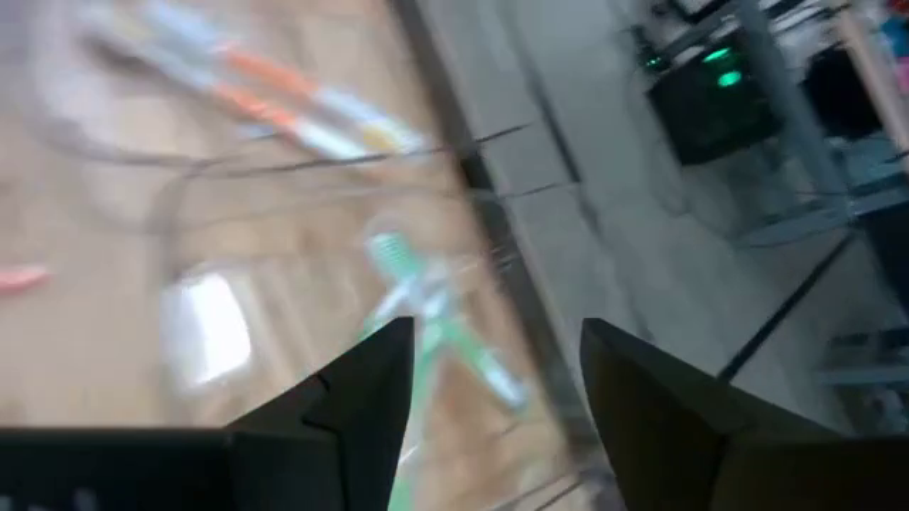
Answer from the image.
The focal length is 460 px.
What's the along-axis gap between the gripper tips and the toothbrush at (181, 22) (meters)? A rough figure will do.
I'd say 0.23 m.

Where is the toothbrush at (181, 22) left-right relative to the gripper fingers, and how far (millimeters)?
Should be 183 mm left.

